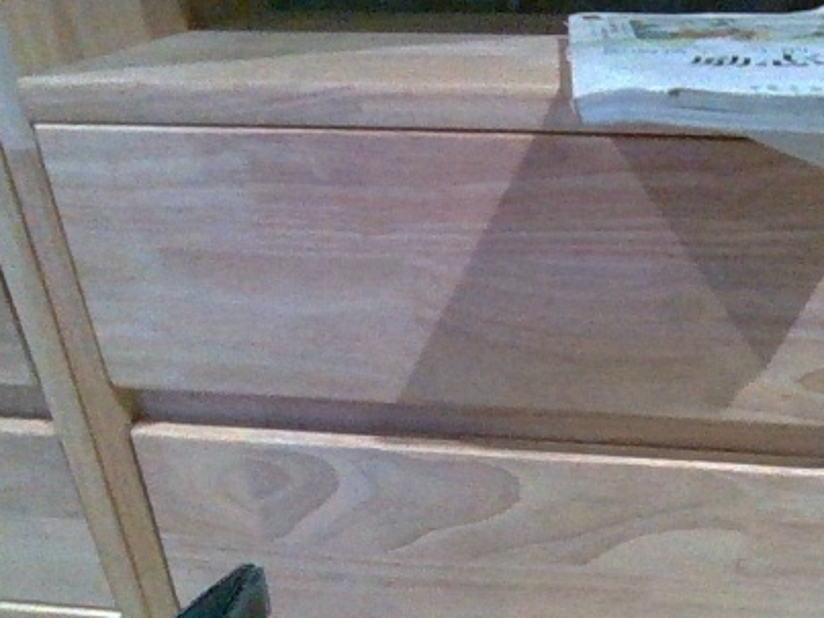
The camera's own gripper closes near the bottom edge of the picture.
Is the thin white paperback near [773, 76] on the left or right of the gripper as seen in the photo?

Confirmed: right.

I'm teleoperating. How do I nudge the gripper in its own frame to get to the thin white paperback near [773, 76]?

The gripper should go 81 mm right, 28 mm up and 243 mm forward.

